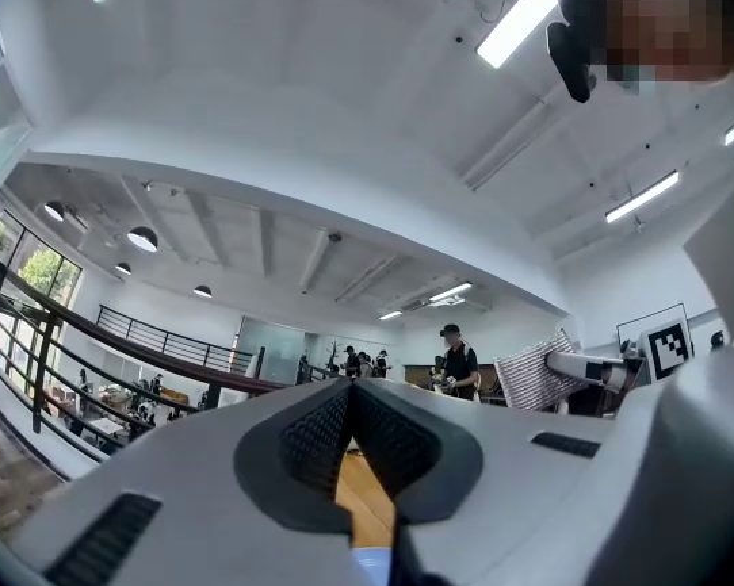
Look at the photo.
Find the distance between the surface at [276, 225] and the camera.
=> 375 cm
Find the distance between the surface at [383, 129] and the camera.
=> 198 cm
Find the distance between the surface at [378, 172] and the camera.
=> 171 cm
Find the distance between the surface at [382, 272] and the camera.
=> 477 cm
